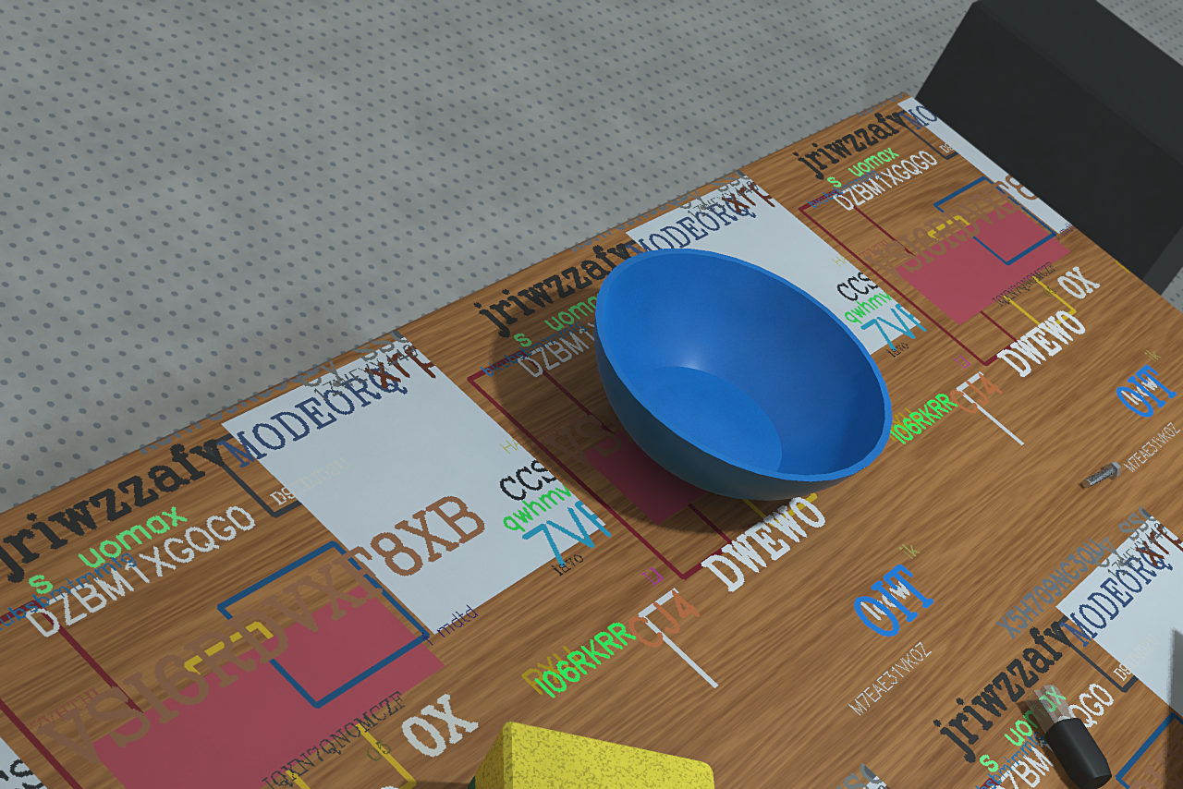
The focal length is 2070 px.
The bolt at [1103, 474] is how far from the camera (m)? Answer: about 0.873 m
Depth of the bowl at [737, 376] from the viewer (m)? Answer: about 0.819 m
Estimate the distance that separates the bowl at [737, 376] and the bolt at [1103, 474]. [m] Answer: about 0.172 m
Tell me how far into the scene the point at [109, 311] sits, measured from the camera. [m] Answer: about 1.621 m
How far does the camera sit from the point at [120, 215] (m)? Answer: about 1.706 m
